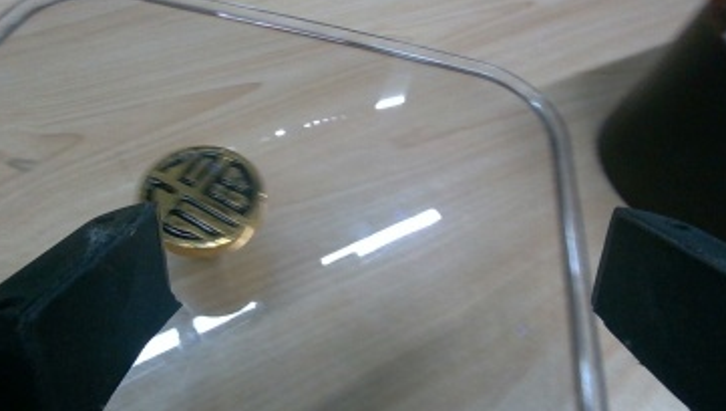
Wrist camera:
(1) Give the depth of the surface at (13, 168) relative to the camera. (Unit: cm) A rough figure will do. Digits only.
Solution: 15
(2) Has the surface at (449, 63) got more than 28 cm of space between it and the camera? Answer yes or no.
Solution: No
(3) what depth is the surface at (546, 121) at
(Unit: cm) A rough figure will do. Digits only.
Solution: 20
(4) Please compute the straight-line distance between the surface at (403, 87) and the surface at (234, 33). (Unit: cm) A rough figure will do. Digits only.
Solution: 8
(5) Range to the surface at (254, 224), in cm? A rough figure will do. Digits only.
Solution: 11
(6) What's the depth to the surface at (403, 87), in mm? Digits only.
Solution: 201
